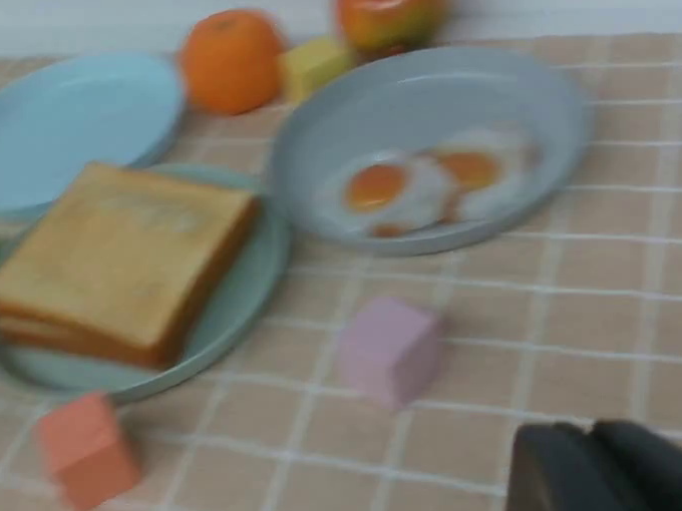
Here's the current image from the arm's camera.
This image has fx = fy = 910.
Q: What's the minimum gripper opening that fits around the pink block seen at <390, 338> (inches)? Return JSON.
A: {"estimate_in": 1.9}
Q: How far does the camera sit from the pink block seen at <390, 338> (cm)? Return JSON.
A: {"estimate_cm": 41.3}
